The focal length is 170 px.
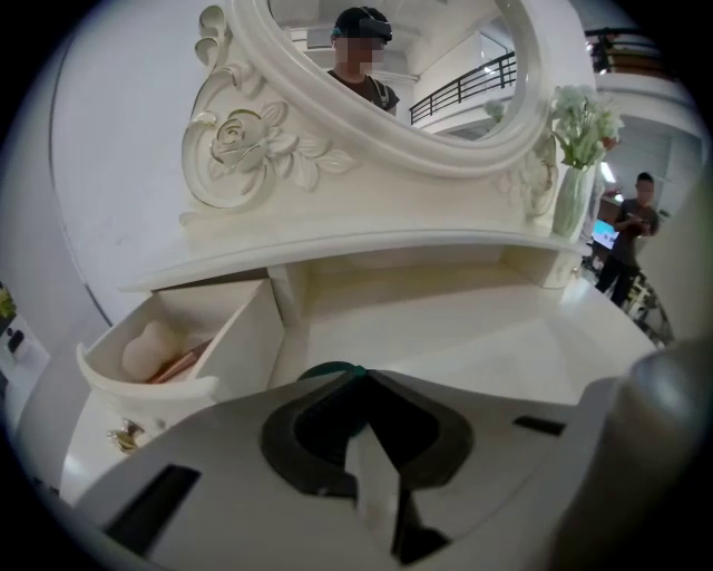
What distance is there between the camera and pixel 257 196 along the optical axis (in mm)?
169

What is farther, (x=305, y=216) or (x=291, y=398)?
(x=305, y=216)

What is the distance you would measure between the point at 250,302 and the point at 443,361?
15.2 cm

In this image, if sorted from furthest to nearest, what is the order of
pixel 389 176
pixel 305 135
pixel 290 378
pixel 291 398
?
pixel 389 176 → pixel 305 135 → pixel 290 378 → pixel 291 398

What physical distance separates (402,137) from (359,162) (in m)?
0.058

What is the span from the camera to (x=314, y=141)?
0.497 feet

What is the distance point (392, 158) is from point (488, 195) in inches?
7.05

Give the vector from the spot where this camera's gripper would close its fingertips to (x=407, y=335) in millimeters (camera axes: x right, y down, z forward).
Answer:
(37, -7, 41)

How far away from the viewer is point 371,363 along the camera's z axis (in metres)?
0.127

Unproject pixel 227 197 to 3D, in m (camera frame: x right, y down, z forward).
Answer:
(-0.160, -0.108, 0.159)

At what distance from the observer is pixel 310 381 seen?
8.8 centimetres

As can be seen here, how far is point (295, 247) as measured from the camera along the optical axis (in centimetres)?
9.4

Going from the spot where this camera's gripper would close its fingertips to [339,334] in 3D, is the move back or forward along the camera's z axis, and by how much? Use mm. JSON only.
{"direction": "forward", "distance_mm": 42}

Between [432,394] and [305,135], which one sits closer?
[432,394]

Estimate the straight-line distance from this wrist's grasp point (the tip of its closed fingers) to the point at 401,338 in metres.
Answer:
0.049

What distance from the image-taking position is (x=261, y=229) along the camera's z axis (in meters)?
0.189

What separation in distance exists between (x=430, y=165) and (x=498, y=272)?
0.213m

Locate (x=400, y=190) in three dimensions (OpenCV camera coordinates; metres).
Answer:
(0.054, -0.126, 0.199)

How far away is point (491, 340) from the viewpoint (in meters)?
0.137

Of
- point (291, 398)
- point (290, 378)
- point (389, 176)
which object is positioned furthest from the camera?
point (389, 176)

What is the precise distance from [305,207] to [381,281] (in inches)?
5.37

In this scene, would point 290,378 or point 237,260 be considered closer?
point 237,260

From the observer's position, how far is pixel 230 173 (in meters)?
0.144

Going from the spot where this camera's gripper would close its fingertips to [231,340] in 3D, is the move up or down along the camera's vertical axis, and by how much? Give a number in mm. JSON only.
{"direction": "up", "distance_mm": 26}

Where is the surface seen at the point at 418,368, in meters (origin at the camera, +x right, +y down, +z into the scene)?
(0.047, 0.066, 0.122)

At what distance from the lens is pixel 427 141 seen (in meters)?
0.155

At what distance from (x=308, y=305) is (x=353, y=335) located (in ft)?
0.220
